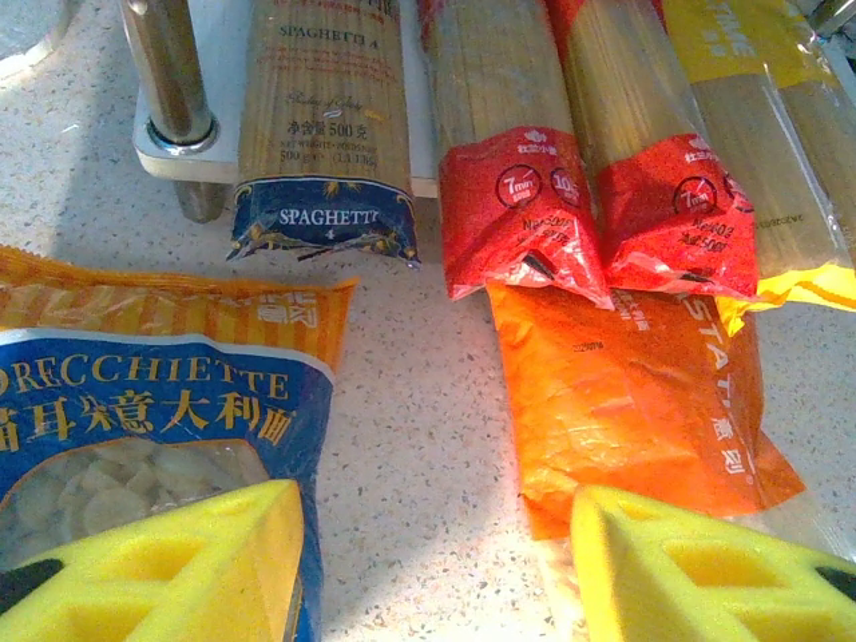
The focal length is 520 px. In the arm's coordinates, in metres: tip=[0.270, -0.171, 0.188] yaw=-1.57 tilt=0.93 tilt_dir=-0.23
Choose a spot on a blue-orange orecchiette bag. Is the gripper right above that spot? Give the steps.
Blue-orange orecchiette bag: pixel (147, 428)
Spot straight below the gripper: (329, 536)
Offset right in the image ≈ -0.073 m
Offset up in the image ≈ 0.032 m
Image right, in the arm's axes = (cos(yaw), sin(yaw)) = (cos(-1.57), sin(-1.57)) = (0.001, -1.000)
Image up, in the arm's axes = (-sin(yaw), cos(yaw)) = (1.000, 0.001)
Move = offset right × image right + offset up × image up = -0.073 × (0.001, -1.000) + 0.032 × (1.000, 0.001) = (0.032, 0.073) m
New position = tip + move = (0.270, -0.171) + (0.032, 0.073) = (0.302, -0.098) m
Distance to move = √(0.032² + 0.073²) = 0.080 m
Lined up (within 0.02 m)? 0.080 ≥ 0.02, so no
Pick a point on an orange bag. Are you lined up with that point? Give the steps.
Orange bag: pixel (627, 401)
Spot straight below the gripper: (329, 536)
Offset right in the image ≈ 0.134 m
Offset up in the image ≈ 0.062 m
Image right, in the arm's axes = (cos(yaw), sin(yaw)) = (cos(-1.57), sin(-1.57)) = (0.001, -1.000)
Image up, in the arm's axes = (-sin(yaw), cos(yaw)) = (1.000, 0.001)
Move = offset right × image right + offset up × image up = 0.134 × (0.001, -1.000) + 0.062 × (1.000, 0.001) = (0.062, -0.134) m
New position = tip + move = (0.270, -0.171) + (0.062, -0.134) = (0.332, -0.305) m
Distance to move = √(0.062² + (-0.134)²) = 0.148 m
Lined up (within 0.02 m)? 0.148 ≥ 0.02, so no
